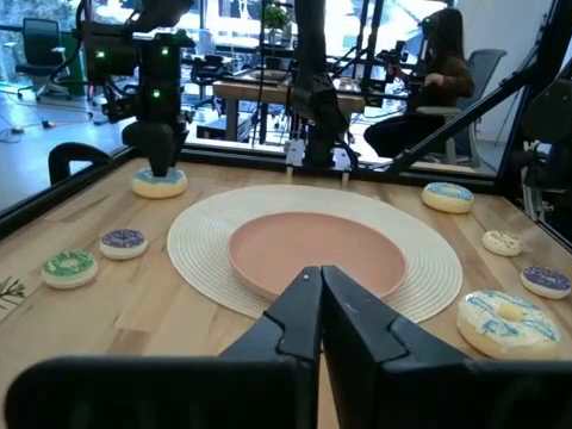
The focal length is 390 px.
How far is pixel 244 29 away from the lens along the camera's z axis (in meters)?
3.438

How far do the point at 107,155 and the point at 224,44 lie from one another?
124.44 inches

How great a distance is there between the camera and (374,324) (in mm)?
70

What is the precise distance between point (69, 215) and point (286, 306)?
521 mm

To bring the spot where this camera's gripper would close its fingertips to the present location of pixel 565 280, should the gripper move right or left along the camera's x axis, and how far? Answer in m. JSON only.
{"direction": "right", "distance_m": 0.306}

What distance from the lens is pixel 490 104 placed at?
2.211ft

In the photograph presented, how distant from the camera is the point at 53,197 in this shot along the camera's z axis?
534 millimetres

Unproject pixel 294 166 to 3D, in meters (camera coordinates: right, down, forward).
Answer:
(0.017, -0.093, 0.746)

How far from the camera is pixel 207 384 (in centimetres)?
3.5

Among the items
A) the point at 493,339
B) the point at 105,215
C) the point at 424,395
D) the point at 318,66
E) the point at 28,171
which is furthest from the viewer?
the point at 28,171

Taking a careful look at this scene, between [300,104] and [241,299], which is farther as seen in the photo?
[300,104]

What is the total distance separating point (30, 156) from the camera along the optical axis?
3.285 meters

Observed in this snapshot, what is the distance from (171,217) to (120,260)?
0.395 ft

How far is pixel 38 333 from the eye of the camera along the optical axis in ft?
1.030

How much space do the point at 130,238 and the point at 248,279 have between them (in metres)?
0.166

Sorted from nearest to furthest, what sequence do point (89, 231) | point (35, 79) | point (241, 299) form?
point (241, 299) → point (89, 231) → point (35, 79)

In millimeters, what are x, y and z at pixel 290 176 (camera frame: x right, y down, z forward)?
(8, -71, 739)

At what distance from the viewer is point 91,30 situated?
0.498 metres

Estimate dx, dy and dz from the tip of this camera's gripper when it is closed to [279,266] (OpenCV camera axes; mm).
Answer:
(-18, 37, 319)

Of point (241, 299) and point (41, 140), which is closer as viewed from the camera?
point (241, 299)

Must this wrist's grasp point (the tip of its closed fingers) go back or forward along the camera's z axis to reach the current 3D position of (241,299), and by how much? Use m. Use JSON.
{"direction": "forward", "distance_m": 0.265}

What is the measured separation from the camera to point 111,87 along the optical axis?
0.540m

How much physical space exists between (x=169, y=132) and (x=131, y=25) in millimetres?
145

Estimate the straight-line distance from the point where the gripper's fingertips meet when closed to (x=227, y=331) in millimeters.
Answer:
247

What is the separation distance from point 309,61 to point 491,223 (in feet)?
1.317

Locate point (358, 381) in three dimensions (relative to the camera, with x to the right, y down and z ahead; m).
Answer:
(0.013, 0.030, 0.069)

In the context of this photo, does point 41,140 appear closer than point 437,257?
No
